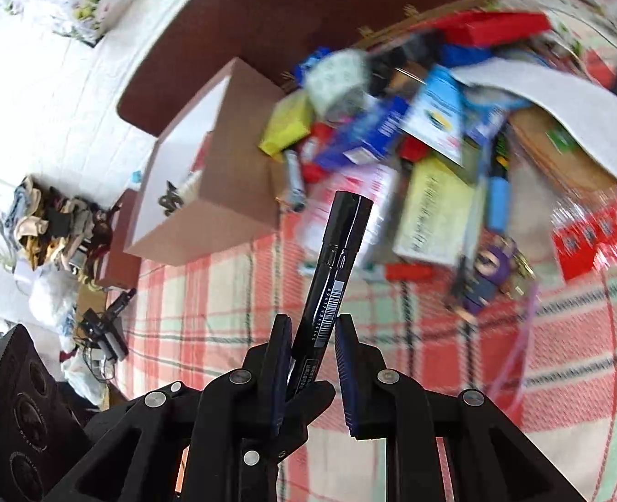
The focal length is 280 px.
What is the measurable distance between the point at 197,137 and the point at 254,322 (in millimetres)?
417

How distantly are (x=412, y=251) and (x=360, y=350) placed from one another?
14.1cm

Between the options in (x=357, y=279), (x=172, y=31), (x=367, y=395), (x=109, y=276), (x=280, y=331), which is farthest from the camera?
(x=109, y=276)

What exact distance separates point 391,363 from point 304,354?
0.438 feet

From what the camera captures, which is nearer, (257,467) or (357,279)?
(257,467)

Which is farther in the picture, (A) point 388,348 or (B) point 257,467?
(A) point 388,348

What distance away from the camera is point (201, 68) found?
37.7 centimetres

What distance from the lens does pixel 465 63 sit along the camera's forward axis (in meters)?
0.18

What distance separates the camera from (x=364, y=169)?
0.756 ft

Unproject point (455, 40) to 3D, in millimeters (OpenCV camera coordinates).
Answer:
(123, -177, 164)

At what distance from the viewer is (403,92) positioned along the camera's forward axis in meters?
0.20

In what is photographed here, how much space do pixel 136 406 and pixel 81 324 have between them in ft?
3.05

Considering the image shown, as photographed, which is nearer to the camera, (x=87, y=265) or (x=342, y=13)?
(x=342, y=13)

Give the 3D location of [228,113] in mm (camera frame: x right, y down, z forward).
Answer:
(-104, -176, 321)

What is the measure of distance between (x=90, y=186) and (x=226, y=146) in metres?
0.73

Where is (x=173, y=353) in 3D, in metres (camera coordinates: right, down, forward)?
(-0.253, 0.191, 0.464)

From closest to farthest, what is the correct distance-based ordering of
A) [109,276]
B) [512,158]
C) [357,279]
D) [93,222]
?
[512,158] < [357,279] < [109,276] < [93,222]

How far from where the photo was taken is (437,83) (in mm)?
190

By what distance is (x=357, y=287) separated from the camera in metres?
0.26

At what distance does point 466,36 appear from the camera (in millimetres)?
147

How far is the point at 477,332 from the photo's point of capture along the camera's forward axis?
0.18 metres

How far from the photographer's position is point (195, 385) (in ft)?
1.28

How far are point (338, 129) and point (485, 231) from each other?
17.8 centimetres
